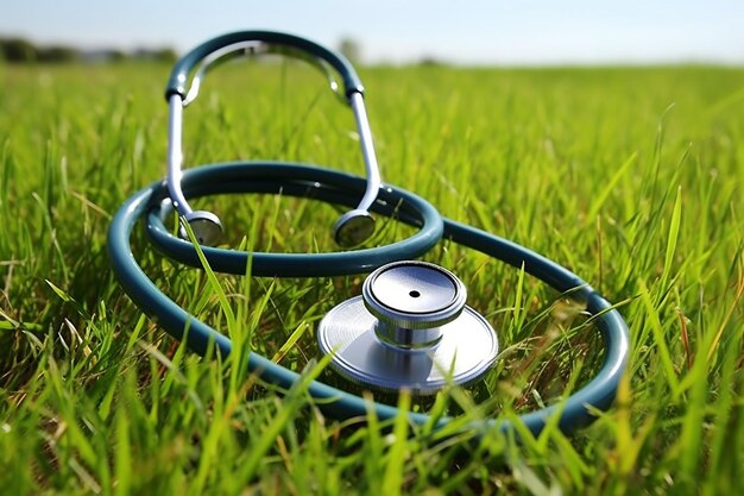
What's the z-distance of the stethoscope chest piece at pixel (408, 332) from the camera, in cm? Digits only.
30.4
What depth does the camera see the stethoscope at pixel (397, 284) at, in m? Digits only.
0.310
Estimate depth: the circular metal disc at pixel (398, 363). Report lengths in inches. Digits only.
12.1
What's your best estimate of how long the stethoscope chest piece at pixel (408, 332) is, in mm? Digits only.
48
